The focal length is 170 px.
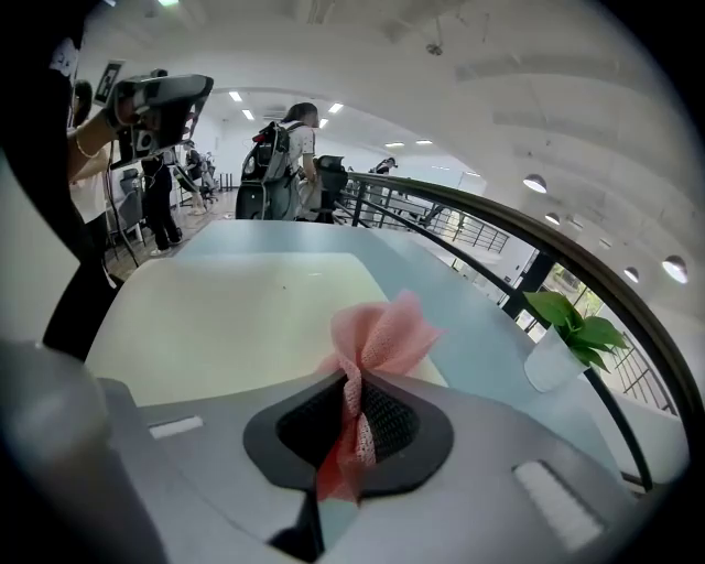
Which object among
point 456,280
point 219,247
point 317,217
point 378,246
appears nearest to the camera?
point 219,247

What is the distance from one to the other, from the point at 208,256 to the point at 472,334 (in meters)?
0.553

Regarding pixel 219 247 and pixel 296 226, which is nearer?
pixel 219 247

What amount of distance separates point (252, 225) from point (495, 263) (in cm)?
838.5

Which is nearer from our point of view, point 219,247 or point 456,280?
point 219,247

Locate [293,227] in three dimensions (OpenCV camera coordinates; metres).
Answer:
(-0.195, -0.198, 0.525)

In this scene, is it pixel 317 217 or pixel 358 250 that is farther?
pixel 317 217

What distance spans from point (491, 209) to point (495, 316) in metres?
0.377

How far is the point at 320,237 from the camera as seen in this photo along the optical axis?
496mm

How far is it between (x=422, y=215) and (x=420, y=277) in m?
4.204

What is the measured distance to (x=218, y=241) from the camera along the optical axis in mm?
354

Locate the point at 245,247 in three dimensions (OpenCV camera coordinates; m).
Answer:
(-0.258, -0.095, 0.358)

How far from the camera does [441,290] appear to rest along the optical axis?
0.377m

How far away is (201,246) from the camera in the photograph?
0.320m

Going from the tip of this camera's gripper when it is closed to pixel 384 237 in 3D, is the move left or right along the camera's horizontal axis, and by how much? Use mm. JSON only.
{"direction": "right", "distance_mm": 141}

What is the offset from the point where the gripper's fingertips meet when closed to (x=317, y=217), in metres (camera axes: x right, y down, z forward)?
(-0.332, -0.742, 1.475)

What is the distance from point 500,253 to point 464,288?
840.4cm

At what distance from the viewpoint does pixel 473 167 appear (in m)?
3.282

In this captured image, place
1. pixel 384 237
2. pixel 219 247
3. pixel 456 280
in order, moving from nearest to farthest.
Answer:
pixel 219 247
pixel 456 280
pixel 384 237

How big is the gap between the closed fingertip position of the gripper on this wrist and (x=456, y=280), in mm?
479

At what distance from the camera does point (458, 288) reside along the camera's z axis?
0.411 metres

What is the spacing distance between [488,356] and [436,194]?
699 millimetres

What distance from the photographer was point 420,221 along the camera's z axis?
12.421 ft

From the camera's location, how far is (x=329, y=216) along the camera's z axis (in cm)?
161.7

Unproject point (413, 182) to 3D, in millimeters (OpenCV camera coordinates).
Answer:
(326, -549, 766)

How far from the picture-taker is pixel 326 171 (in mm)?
1571
